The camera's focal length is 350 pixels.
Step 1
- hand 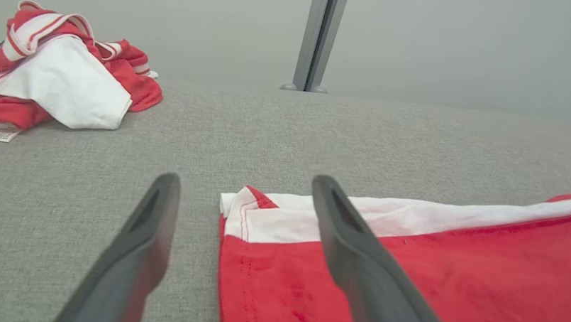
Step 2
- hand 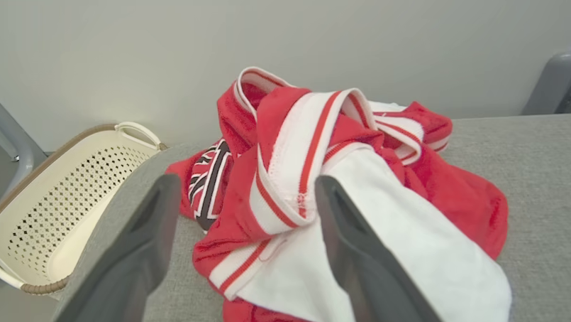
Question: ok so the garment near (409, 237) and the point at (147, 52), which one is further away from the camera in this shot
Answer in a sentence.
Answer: Of the garment near (409, 237) and the point at (147, 52), the more distant from the viewpoint is the point at (147, 52).

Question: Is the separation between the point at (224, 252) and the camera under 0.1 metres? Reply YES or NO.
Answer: NO.

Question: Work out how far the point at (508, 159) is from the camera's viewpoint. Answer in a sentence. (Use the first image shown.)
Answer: The point at (508, 159) sits 0.394 metres from the camera.

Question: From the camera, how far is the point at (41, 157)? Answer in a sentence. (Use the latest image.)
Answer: From the look of it, the point at (41, 157) is 0.741 metres from the camera.

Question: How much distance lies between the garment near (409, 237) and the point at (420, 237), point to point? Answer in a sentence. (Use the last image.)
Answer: From the garment near (409, 237) to the point at (420, 237) it is 0.005 metres.

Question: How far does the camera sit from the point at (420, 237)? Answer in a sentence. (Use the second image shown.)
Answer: The point at (420, 237) appears at a camera distance of 0.160 metres.

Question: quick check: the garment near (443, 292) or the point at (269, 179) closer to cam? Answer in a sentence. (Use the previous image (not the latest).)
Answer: Depth-wise, of the garment near (443, 292) and the point at (269, 179), the nearer is the garment near (443, 292).

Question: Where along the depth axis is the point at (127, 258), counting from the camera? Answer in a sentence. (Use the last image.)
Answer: The camera's distance to the point at (127, 258) comes out to 0.070 metres.

